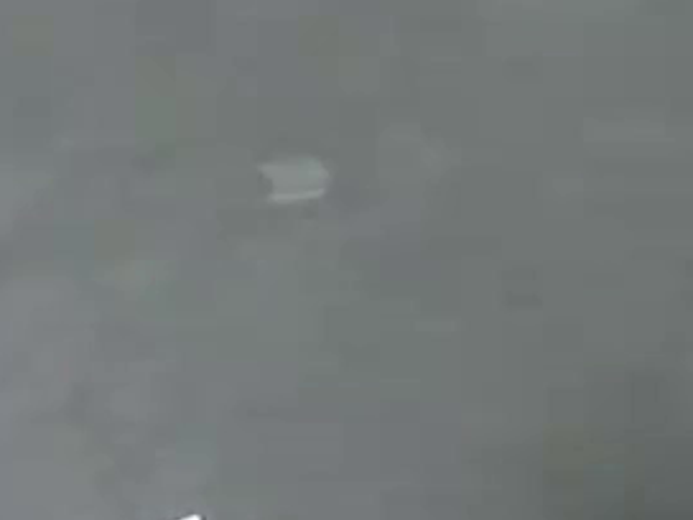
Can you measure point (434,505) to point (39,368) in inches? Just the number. 3.3
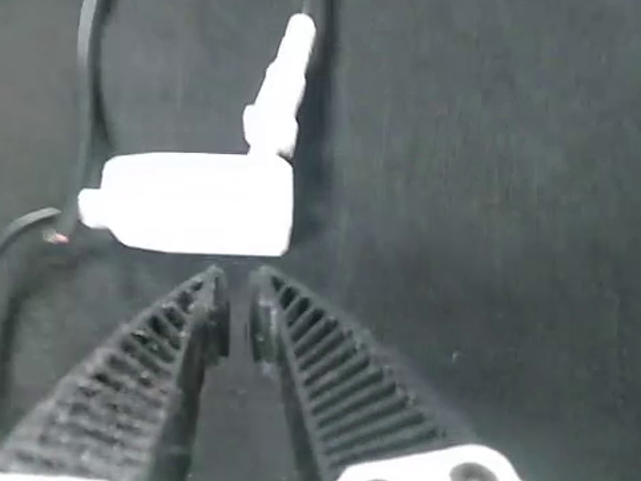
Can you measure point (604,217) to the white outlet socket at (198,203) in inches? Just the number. 4.6
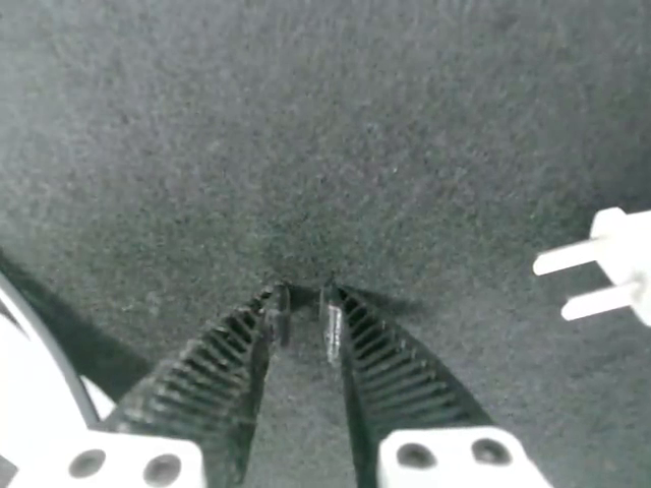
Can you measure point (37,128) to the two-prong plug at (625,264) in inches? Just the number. 5.0
